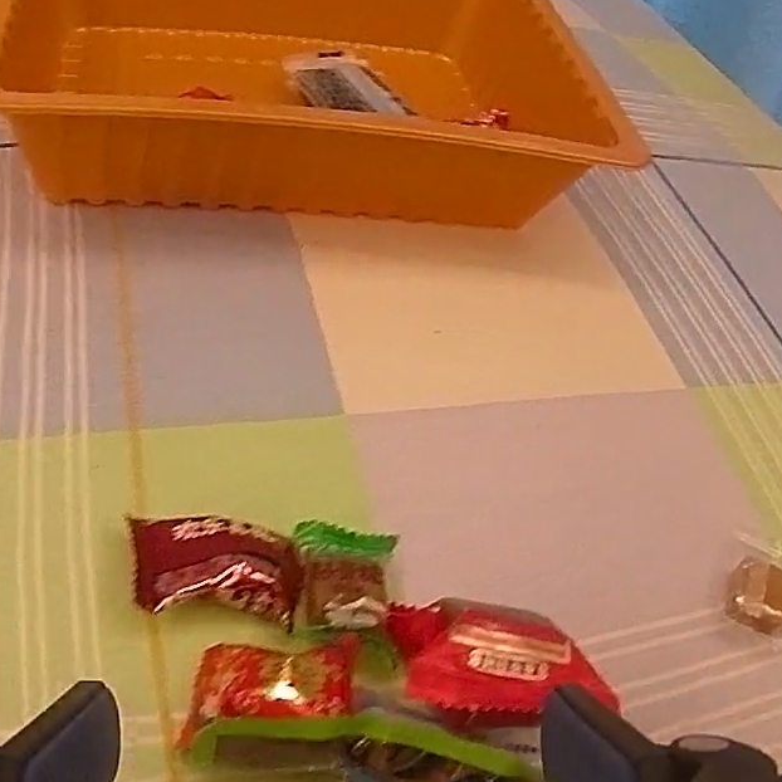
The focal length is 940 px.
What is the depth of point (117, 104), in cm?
30.4
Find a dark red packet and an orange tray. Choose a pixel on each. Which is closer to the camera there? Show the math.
Dark red packet: pixel (186, 557), depth ≈ 25.3 cm
Orange tray: pixel (110, 13), depth ≈ 45.0 cm
Depths: 25.3 < 45.0
Closer: dark red packet
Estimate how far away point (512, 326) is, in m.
0.364
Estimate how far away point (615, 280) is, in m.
0.400
